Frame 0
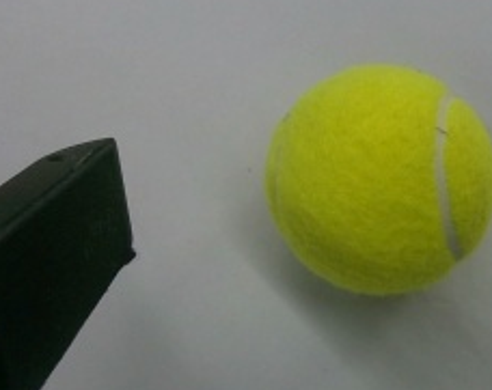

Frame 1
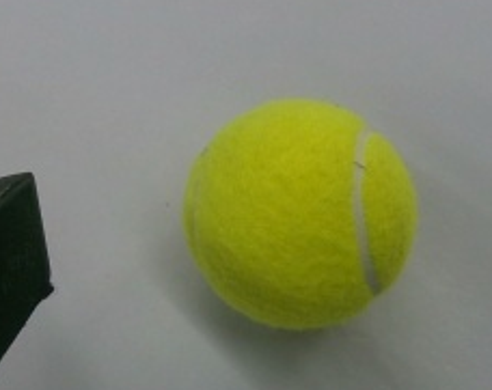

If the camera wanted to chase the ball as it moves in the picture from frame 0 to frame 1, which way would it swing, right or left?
left
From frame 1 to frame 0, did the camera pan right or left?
left
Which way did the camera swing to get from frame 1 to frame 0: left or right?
left
